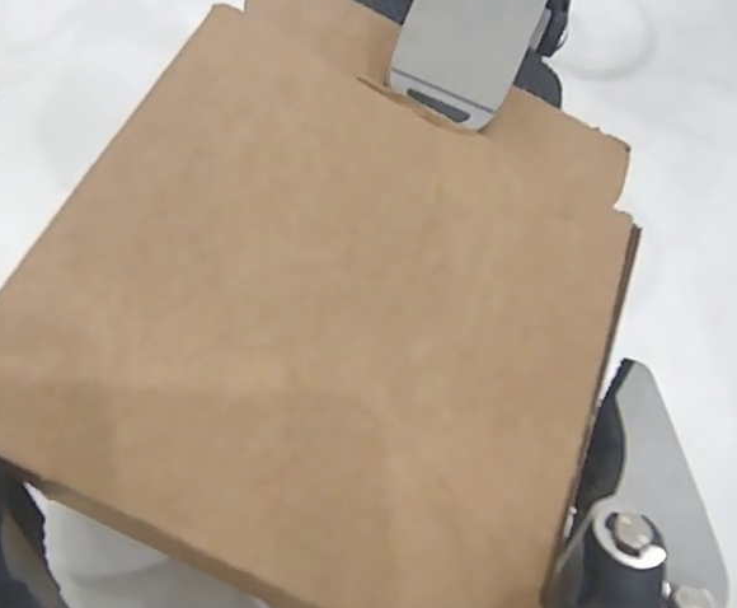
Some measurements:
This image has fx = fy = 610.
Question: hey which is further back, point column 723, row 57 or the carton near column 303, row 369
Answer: Point column 723, row 57.

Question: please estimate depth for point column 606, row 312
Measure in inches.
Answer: Approximately 4.7 inches.

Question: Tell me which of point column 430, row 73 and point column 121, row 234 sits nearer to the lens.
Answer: Point column 121, row 234.

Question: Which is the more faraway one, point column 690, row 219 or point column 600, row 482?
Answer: Point column 690, row 219.

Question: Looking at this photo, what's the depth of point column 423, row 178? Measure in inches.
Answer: Approximately 4.6 inches.

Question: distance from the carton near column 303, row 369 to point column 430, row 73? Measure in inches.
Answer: Approximately 2.5 inches.

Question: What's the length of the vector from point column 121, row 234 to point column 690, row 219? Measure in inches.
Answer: Approximately 8.4 inches.

